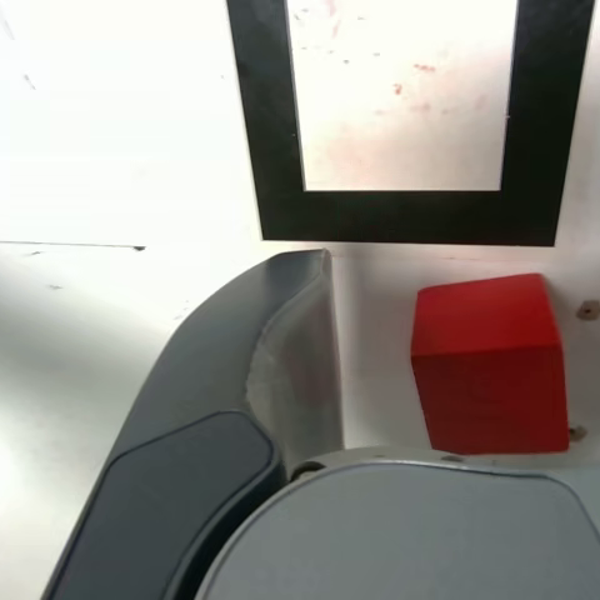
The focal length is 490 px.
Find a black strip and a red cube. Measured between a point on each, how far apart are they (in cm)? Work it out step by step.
Black strip: at (518, 215), depth ≈ 15.1 cm
Red cube: at (486, 353), depth ≈ 13.5 cm
Difference across the image ≈ 4.4 cm
Depth difference = 15.1 - 13.5 = 1.6 cm
Straight-line distance = sqrt(difference across the image^2 + depth difference^2) = sqrt(4.4^2 + 1.6^2) = 4.7 cm
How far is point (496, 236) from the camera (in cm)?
15.6
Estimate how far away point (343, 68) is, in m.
0.141
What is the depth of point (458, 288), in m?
0.164
